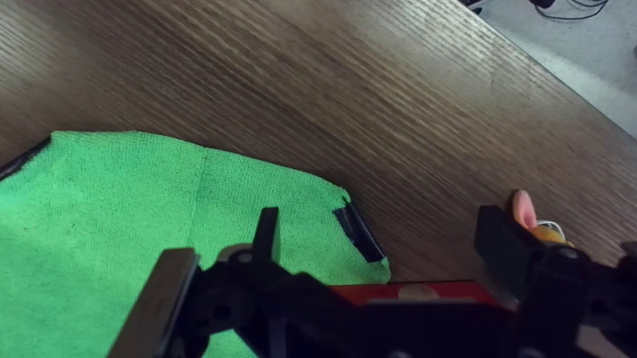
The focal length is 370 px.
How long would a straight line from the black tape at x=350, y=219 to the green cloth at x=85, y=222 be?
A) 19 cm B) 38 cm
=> A
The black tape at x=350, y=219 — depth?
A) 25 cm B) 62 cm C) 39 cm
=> A
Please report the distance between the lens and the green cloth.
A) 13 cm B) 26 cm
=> B
